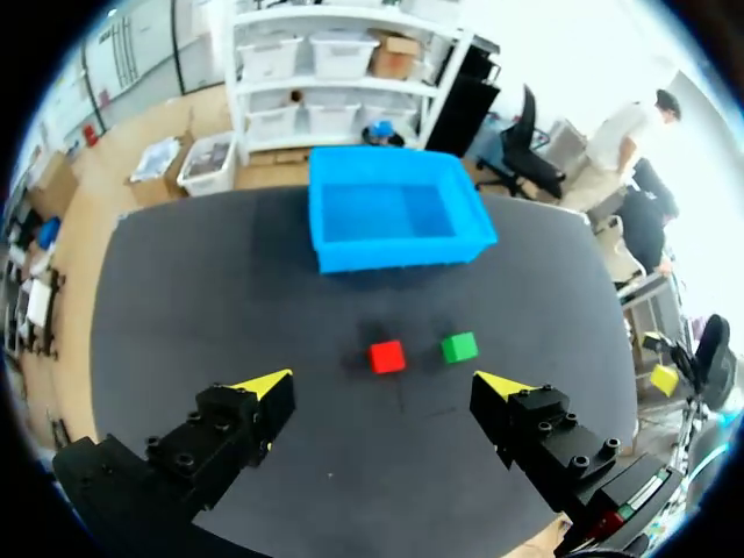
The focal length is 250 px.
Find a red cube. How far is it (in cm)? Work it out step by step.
Position in the image: (386, 355)
Edges: (370, 361), (403, 354)
Size in the image = √((403 − 370)² + (361 − 354)²) = 34 px
Real size ≈ 3.6 cm
Depth = focal length × real size ÷ size in the image = 250 × 3.6 ÷ 34 = 26.5 cm
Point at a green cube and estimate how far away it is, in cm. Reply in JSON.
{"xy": [458, 348], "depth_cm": 27.1}
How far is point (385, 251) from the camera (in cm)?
27.8
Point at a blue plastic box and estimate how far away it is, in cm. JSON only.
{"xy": [388, 208], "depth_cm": 36.1}
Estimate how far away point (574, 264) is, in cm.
43.9
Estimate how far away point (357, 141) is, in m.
1.285
